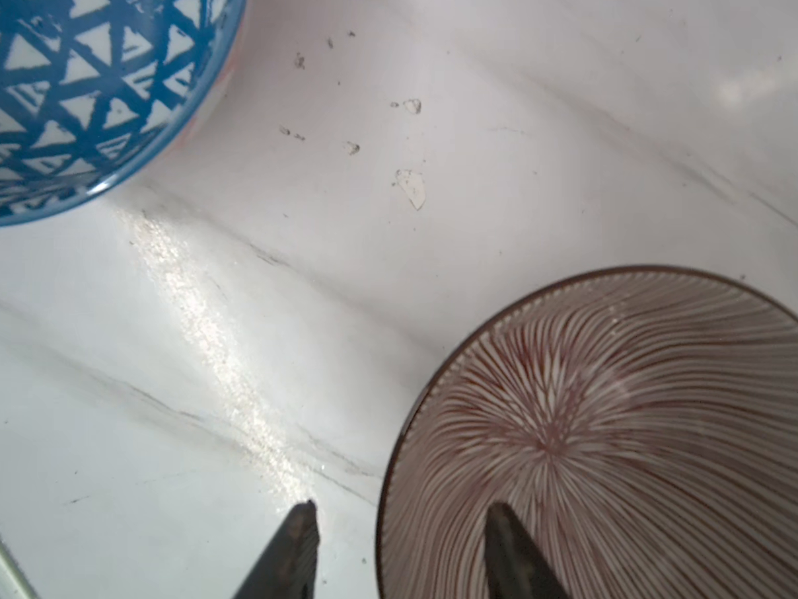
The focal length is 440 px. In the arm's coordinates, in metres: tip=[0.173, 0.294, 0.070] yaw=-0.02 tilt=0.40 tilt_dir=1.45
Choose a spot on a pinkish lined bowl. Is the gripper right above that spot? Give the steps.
Pinkish lined bowl: pixel (644, 406)
Going straight down, the gripper lands at: (390, 525)
Gap right in the image ≈ 0.084 m
Gap up in the image ≈ 0.009 m
Image right, in the arm's axes = (cos(yaw), sin(yaw)) = (cos(-0.02), sin(-0.02)) = (1.000, -0.020)
Image up, in the arm's axes = (-sin(yaw), cos(yaw)) = (0.020, 1.000)
Move = gap right × image right + gap up × image up = 0.084 × (1.000, -0.020) + 0.009 × (0.020, 1.000) = (0.084, 0.007) m
Goal = tip + move = (0.173, 0.294) + (0.084, 0.007) = (0.257, 0.301) m
Length of the move = √(0.084² + 0.007²) = 0.084 m
Lined up (within 0.02 m)? 0.084 ≥ 0.02, so no
